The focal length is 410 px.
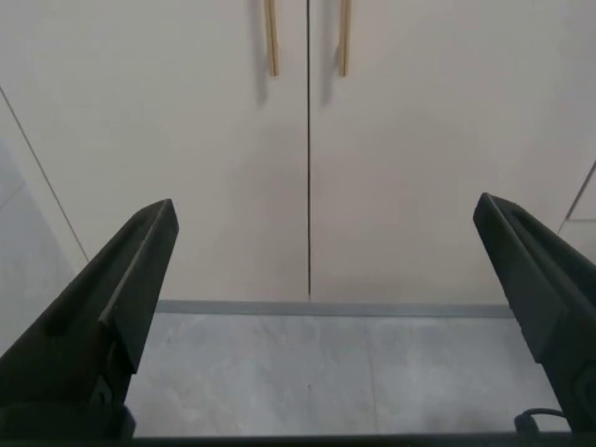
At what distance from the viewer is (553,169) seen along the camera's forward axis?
55.4cm

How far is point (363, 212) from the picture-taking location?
2.035ft

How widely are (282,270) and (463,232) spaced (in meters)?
0.307

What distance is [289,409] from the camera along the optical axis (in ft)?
2.364

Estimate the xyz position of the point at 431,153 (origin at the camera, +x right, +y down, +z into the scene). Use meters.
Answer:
(0.183, -0.095, 0.548)

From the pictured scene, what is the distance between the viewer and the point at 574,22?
1.424ft

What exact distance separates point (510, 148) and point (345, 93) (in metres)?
0.238

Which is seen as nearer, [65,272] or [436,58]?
[436,58]

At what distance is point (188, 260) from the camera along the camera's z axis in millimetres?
697

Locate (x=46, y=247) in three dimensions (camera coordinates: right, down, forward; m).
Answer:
(-0.410, 0.040, 0.649)

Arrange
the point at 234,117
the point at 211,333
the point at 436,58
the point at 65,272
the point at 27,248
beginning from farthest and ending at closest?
the point at 211,333 > the point at 65,272 > the point at 27,248 > the point at 234,117 > the point at 436,58

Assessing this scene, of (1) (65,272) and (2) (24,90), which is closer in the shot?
(2) (24,90)

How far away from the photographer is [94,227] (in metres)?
0.658

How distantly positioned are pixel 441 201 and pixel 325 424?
43.3 centimetres

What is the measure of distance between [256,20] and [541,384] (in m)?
0.789

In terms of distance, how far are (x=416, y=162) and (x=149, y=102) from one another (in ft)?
1.195

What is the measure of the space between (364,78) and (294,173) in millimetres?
162

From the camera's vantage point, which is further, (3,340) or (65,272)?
(65,272)

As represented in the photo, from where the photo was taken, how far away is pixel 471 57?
0.464 meters

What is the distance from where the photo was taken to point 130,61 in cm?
48.4

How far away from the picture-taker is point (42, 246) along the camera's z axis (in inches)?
25.20

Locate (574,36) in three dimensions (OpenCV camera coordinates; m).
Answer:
(0.309, -0.209, 0.443)

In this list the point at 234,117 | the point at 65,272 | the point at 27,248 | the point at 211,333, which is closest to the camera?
the point at 234,117
